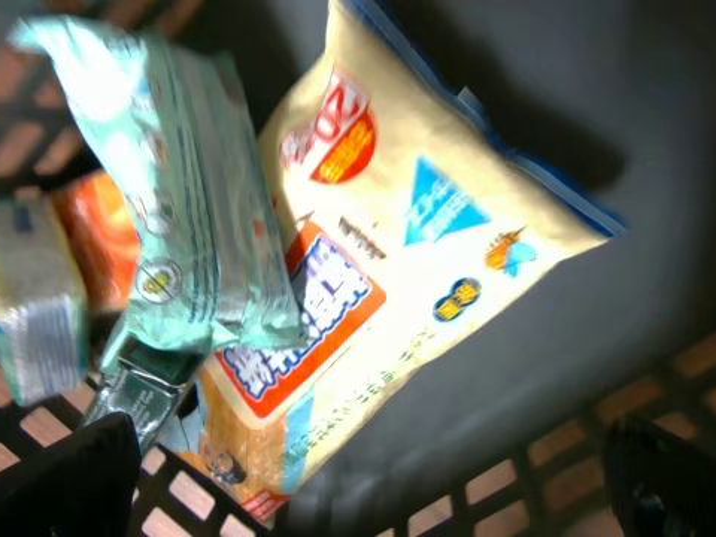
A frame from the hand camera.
> If a detector's box for the green packet at pixel (155, 96) landed squarely on the blue triangle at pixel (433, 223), is the box displaced to the left or right of where it belongs?
Right
> Is it untrue that the blue triangle is not right of the green packet at pixel (155, 96)?
Yes
